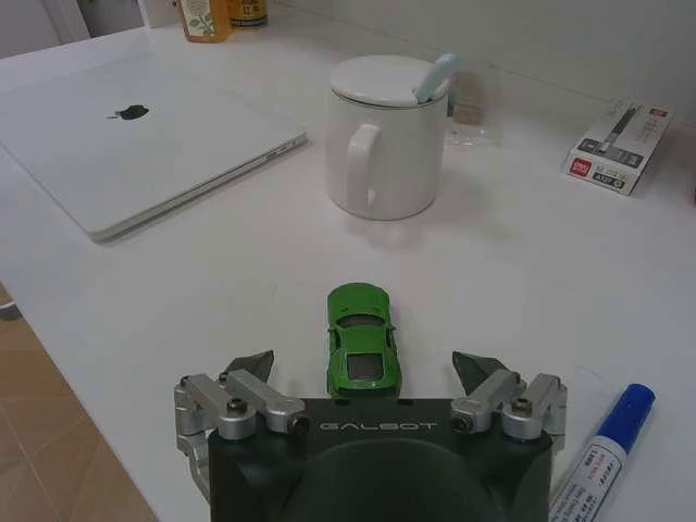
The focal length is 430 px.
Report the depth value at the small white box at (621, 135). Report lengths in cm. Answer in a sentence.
From the lens, the small white box at (621, 135) is about 38.5 centimeters away.
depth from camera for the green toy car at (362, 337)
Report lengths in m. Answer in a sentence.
The distance from the camera to the green toy car at (362, 337) is 0.223 meters.
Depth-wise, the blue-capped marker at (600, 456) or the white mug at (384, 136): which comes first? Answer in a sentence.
Of the white mug at (384, 136) and the blue-capped marker at (600, 456), the one nearer the lens is the blue-capped marker.
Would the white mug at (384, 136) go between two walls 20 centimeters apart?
Yep
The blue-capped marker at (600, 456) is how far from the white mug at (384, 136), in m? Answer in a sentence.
Between the white mug at (384, 136) and the blue-capped marker at (600, 456), the distance is 0.213 meters.
